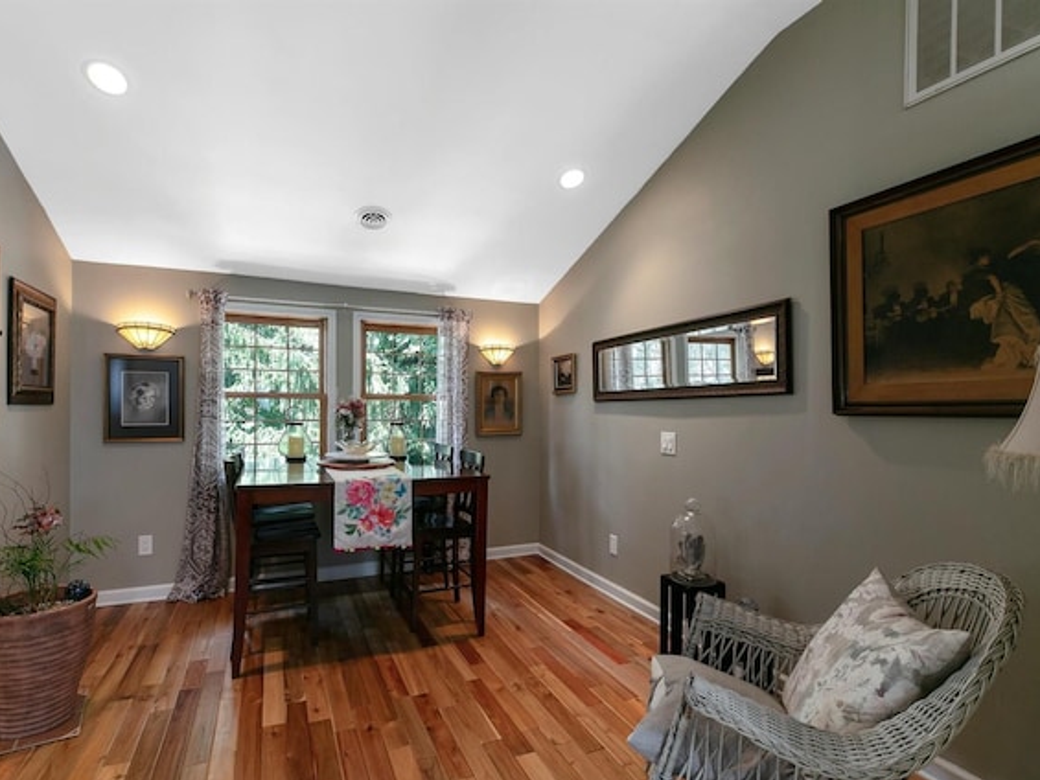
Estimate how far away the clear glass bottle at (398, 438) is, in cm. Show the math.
Opposite edges: (397, 420), (397, 460)
Physical size ≈ 28.4 cm
Size in the image = 460 - 420 = 40 px
Focal length ≈ 510 px
Distance = focal length · physical size / size in the image = 510 · 28.4 / 40 = 362.1 cm
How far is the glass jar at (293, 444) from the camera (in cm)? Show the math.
Opposite edges: (293, 420), (293, 463)
Physical size ≈ 28.2 cm
Size in the image = 463 - 420 = 43 px
Distance = focal length · physical size / size in the image = 510 · 28.2 / 43 = 334.5 cm
